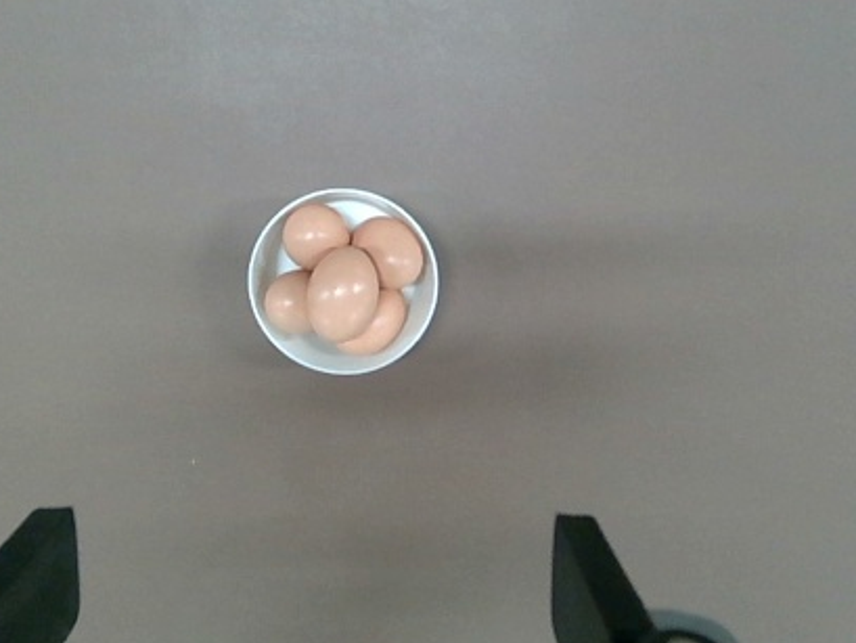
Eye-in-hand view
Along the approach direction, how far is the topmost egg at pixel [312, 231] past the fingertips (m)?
roughly 0.340 m
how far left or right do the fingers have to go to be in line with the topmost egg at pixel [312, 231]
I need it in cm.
2.5 cm to the left
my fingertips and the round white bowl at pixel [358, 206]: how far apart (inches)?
roughly 15.0 in
